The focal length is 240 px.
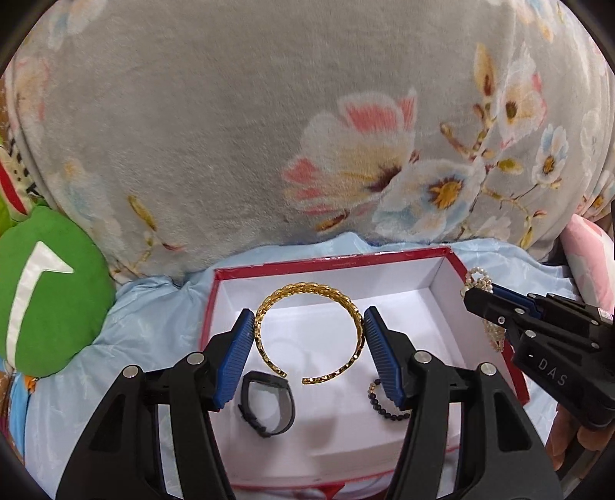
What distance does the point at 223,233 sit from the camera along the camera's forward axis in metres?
0.347

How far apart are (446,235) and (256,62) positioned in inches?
17.41

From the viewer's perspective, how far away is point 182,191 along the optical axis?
10.98 inches

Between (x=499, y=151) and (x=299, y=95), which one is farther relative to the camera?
(x=499, y=151)

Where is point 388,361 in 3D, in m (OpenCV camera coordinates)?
(0.029, 0.041, 0.076)

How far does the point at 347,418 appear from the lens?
0.712ft

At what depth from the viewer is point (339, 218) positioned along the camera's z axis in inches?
14.01

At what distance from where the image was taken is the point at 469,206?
0.372m

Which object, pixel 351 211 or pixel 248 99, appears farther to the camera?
pixel 351 211

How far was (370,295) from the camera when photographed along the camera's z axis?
34.5 cm

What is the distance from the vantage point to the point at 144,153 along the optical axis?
0.227 metres

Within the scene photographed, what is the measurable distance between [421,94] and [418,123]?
0.135 ft

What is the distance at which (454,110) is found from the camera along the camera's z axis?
23.1 centimetres

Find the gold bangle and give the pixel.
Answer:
[308, 334]

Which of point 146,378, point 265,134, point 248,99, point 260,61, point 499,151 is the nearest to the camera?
point 146,378

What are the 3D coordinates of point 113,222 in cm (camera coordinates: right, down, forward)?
(-31.5, -4.4, 28.6)

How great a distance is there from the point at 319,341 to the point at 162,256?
0.293 meters

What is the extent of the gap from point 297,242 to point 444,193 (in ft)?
0.849
